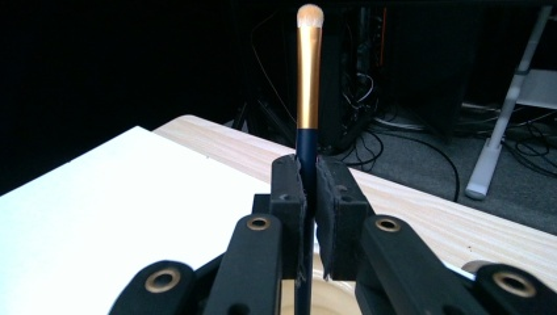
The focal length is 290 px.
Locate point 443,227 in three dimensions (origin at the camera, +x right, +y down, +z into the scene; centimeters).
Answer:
(16.9, 7.2, 29.1)

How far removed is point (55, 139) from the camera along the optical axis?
0.735 m

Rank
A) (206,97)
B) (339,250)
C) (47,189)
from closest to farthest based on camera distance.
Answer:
1. (339,250)
2. (47,189)
3. (206,97)

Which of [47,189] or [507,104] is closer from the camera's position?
[47,189]

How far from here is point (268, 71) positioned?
1331 millimetres

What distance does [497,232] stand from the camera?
0.915ft

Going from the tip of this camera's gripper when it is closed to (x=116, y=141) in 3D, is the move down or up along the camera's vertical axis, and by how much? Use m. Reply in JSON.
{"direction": "up", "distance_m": 0.034}

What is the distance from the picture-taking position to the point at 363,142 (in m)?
1.557

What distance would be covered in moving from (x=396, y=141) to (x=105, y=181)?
4.713ft

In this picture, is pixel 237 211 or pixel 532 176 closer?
pixel 237 211

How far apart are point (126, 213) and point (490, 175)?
134.8 centimetres

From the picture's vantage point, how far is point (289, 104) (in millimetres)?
1401

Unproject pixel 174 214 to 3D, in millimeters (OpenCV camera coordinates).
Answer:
(-119, 66, 327)

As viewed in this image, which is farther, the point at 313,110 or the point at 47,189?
the point at 47,189

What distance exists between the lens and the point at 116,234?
0.315 metres

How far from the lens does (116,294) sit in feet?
0.841

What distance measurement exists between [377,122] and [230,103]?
867mm

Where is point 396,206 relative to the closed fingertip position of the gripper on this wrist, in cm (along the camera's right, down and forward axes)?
(12.4, 4.9, 20.9)

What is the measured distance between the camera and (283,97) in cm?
139.9

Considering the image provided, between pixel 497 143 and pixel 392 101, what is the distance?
0.547 m

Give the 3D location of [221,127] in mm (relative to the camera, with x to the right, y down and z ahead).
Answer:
(-103, -53, 518)

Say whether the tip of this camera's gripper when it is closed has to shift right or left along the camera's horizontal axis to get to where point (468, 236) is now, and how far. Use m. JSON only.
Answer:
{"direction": "right", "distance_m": 0.179}

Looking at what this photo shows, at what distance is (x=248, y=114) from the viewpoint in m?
1.372

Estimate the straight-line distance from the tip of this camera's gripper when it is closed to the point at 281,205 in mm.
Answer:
41

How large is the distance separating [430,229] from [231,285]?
29.7 cm

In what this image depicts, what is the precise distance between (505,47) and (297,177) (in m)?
1.657

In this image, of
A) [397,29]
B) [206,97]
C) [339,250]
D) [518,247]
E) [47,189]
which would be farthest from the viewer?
[397,29]
